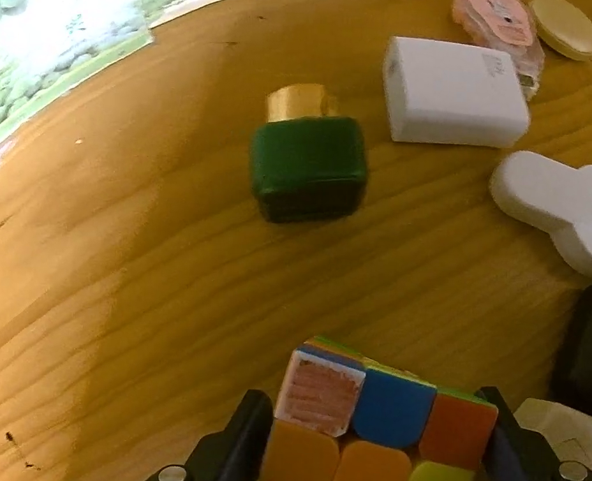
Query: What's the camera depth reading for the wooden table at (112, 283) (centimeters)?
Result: 15.0
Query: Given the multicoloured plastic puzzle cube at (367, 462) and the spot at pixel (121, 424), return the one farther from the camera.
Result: spot at pixel (121, 424)
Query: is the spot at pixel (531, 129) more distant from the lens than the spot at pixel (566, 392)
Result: Yes
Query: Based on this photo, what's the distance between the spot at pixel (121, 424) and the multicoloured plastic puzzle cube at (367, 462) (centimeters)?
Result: 10.7
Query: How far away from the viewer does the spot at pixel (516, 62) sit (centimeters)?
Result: 16.0
